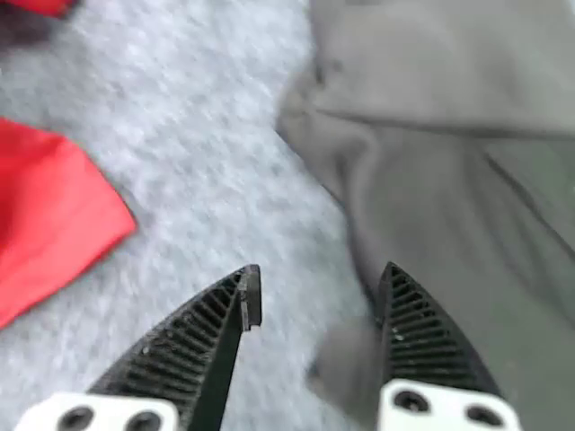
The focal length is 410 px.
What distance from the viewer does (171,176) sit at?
0.15 m

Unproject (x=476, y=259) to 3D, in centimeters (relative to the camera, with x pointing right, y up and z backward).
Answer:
(7.6, -1.9, -15.5)

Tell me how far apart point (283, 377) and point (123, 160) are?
10.4cm

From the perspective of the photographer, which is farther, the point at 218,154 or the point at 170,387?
the point at 218,154

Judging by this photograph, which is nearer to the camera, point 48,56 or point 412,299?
point 412,299

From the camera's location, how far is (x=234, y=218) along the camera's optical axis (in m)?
0.16

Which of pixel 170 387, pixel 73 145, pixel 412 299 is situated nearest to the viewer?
pixel 170 387

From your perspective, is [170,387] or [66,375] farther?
[66,375]

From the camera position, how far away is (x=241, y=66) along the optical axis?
0.15 metres

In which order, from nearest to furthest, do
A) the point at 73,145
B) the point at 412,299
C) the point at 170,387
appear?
the point at 170,387 < the point at 412,299 < the point at 73,145

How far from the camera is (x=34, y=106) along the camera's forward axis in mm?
151

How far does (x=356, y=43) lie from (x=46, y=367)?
0.563ft

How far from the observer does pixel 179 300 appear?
0.16 metres

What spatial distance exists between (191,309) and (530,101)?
15.2 centimetres

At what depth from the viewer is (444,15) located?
15.9cm

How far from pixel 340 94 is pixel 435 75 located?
3.9 centimetres

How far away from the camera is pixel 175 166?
6.10 inches

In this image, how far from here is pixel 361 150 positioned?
153 mm

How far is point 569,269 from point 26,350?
0.21 m

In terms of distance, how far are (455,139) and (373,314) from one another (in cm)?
7.5

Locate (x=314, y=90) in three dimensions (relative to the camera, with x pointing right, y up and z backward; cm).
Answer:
(1.5, 4.6, -15.8)

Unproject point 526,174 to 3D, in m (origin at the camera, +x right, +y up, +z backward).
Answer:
(0.097, 0.014, -0.159)

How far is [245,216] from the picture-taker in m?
0.16
